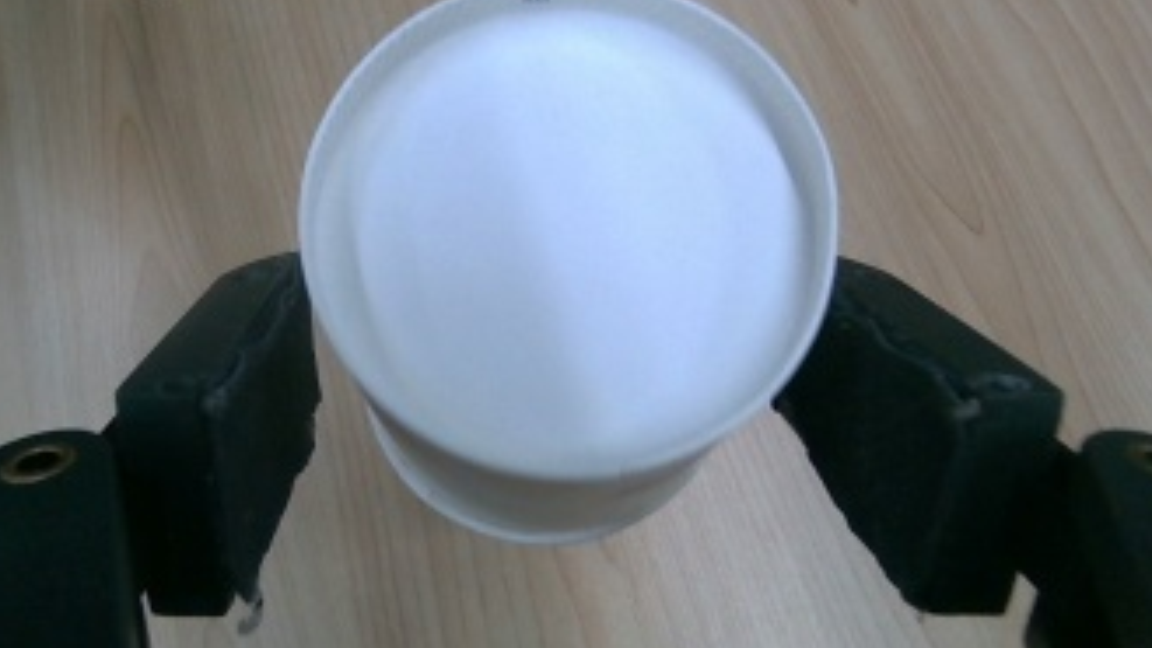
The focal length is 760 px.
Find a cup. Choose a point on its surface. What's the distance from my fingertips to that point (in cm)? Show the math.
Where the fingertips would meet: at (545, 306), depth ≈ 11.2 cm
Cup: at (572, 183), depth ≈ 8.1 cm
Forward = object depth − fingertip depth = 8.1 − 11.2 = -3.1 cm
Right of the fingertips ≈ 0.0 cm
Down from the fingertips ≈ -1.5 cm
Total distance = √(forward² + right² + down²) = √((-3.1)² + 0.0² + (-1.5)²) = 3.4 cm
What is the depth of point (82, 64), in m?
0.304
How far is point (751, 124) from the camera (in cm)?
8.1
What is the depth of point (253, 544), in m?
0.075
